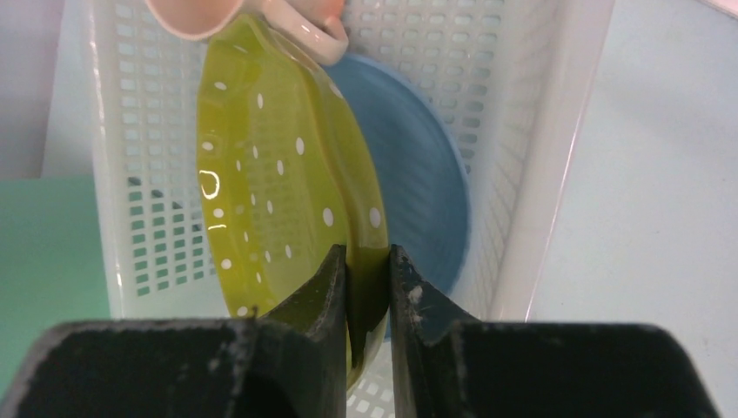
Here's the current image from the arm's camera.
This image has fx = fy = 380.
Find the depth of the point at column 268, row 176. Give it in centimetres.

20.3 centimetres

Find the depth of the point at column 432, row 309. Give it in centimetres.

8.3 centimetres

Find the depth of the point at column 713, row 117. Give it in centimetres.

18.3 centimetres

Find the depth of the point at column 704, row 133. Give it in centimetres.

18.5 centimetres

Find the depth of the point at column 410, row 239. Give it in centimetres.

24.6 centimetres

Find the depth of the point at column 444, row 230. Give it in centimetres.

23.3 centimetres

